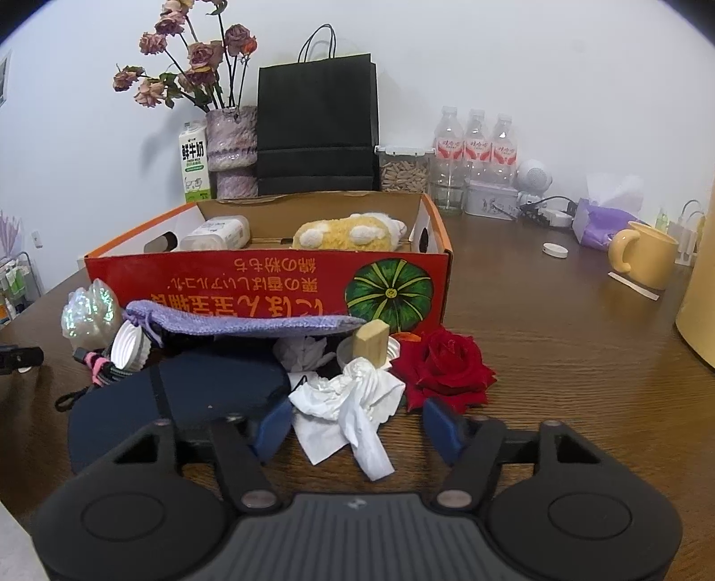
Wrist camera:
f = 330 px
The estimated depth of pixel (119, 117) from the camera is 70 centimetres.
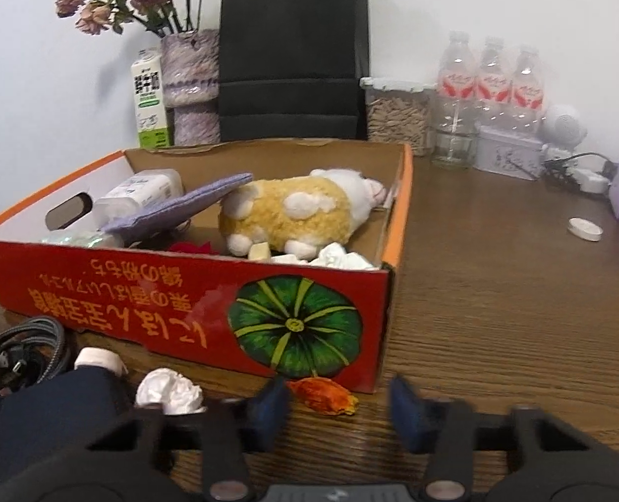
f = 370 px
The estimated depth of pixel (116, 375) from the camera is 16 centimetres.
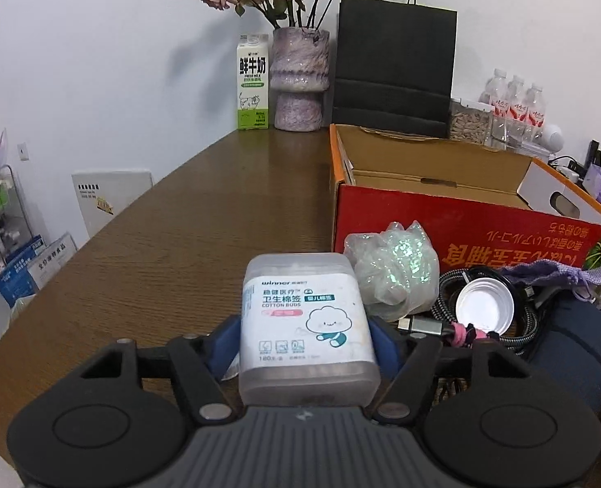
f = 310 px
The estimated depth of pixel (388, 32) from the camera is 50 centimetres.
